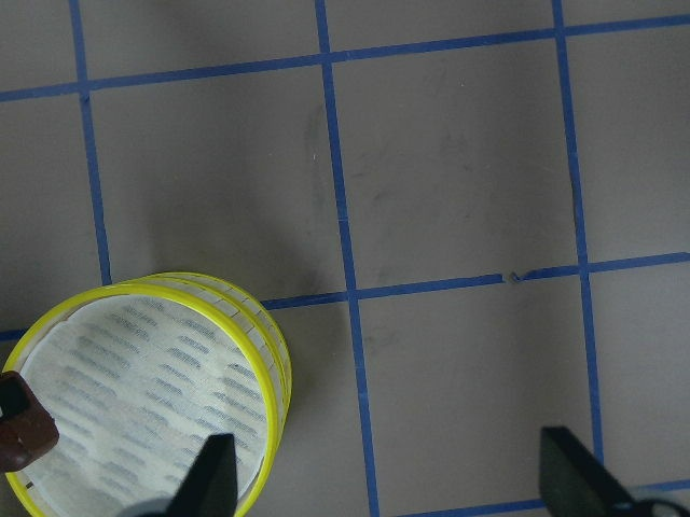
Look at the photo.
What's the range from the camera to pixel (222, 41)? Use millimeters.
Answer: Pixel (222, 41) sits about 496 millimeters away.
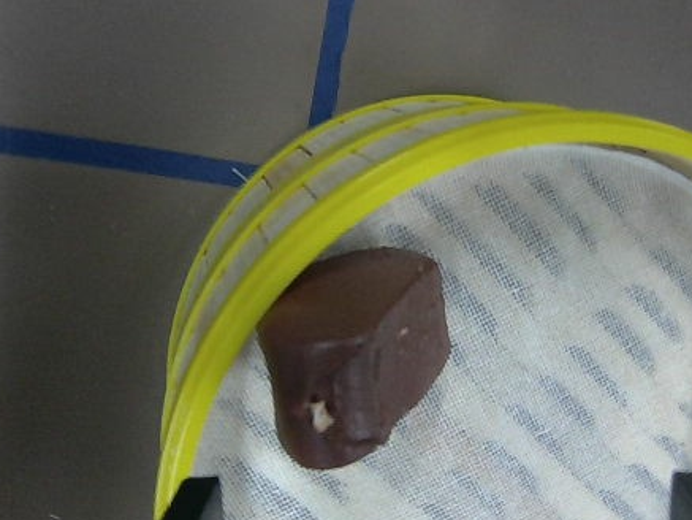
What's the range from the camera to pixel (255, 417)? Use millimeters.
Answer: Pixel (255, 417) sits about 220 millimeters away.
